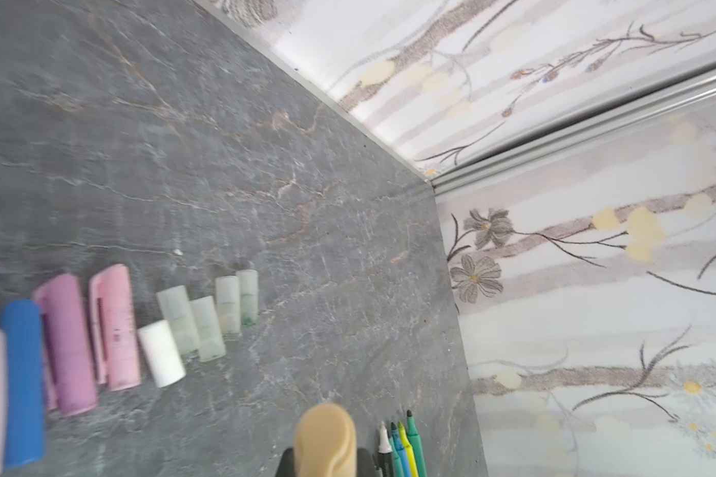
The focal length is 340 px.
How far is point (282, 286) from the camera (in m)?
0.28
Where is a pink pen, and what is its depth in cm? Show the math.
Pixel: (69, 375)
Edges: (54, 278), (74, 414)
Size in the image = √((74 - 54)² + (414 - 278)²) = 137 px
Real size ≈ 5.7 cm
Depth = focal length · real size / size in the image = 340 · 5.7 / 137 = 14.1 cm
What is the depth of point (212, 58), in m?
0.28
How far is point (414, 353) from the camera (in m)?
0.47
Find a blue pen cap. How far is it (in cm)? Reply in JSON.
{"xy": [21, 313], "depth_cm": 13.8}
